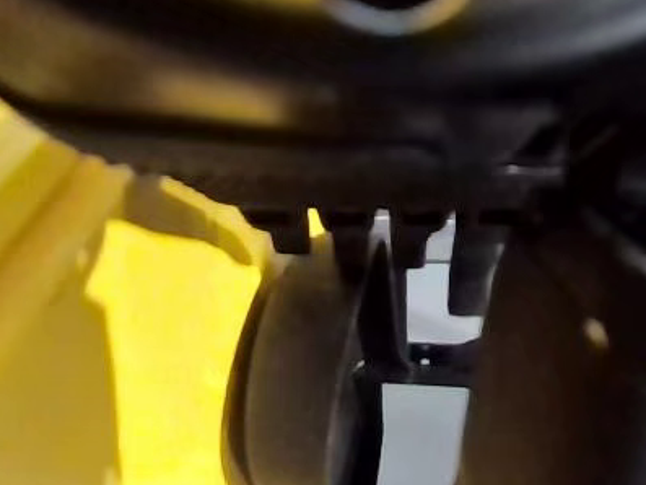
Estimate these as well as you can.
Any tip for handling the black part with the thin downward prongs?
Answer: Avoid pressing on the prongs
From the viewpoint of this shot, is the housing located at <305, 435> under 10 in away? Answer in JSON.
Answer: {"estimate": true}
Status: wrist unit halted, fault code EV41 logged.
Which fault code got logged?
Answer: EV41
Camera-to-point at <308, 342> range? Answer in inches. Answer in JSON.
Answer: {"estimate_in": 6.9}
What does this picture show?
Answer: A blurry close-up of black parts with short downward prongs, next to a bright yellow surface.
Depth reading at the point at <104, 469>? Answer in inches. Answer in JSON.
Answer: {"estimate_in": 4.4}
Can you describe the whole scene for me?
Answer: Dark, glossy black parts fill the top and right of the view, with a row of short prongs hanging down near the middle. A bright yellow surface with some shadowed areas is on the left, and a pale grey or white area shows through the gaps. The image is close-up and rather blurry.
Camera distance of the point at <75, 186>? Answer in inches. Answer in JSON.
Answer: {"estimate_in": 4.3}
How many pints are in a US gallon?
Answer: 8 pints
